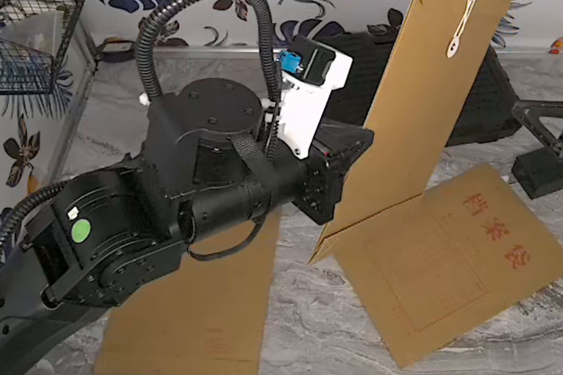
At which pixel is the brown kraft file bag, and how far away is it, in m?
(208, 335), 0.861 m
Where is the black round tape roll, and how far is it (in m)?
(112, 50), 1.231 m
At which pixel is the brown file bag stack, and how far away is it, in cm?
(425, 270), 93.0 cm
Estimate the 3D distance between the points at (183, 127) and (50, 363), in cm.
68.1
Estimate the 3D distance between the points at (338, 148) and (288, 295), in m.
0.520
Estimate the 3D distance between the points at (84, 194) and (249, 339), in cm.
55.4
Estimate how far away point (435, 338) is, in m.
0.862
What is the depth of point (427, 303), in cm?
90.0
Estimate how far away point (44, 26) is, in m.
0.836
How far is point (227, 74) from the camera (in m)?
1.203
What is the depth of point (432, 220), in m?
0.994
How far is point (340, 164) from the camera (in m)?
0.455
